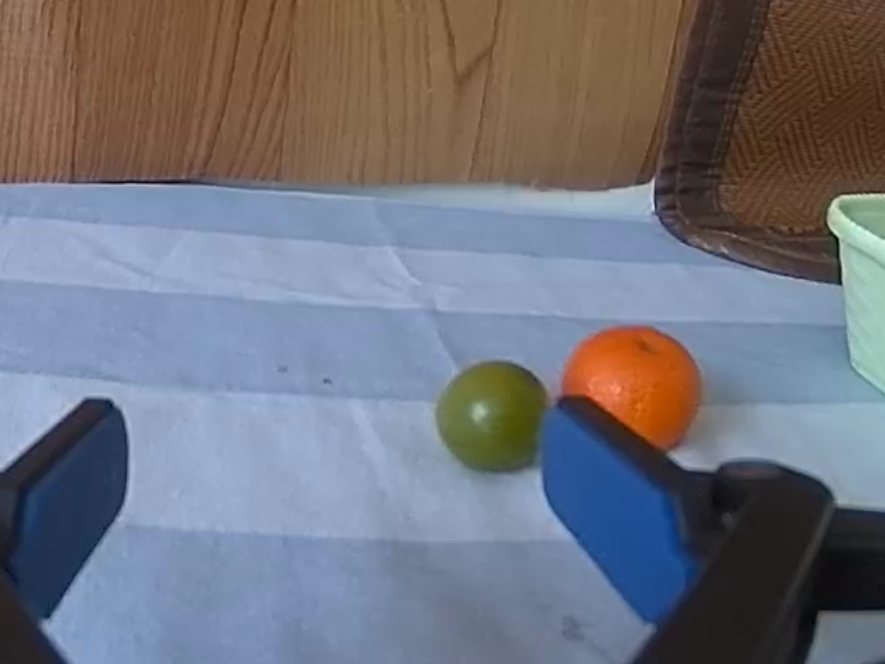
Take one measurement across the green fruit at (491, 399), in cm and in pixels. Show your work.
True size ≈ 2.7 cm
Endpoints: (477, 468), (499, 361)
Size in the image = sqrt((499 - 477)^2 + (468 - 361)^2) = 109 px
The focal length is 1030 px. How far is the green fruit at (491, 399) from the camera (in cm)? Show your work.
Distance = focal length * true size / size in the image = 1030 * 2.7 / 109 = 25.5 cm
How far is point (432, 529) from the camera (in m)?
0.225
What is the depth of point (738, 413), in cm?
29.0
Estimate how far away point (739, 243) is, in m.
0.440
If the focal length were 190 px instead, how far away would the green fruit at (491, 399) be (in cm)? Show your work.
Distance = focal length * true size / size in the image = 190 * 2.7 / 109 = 4.7 cm
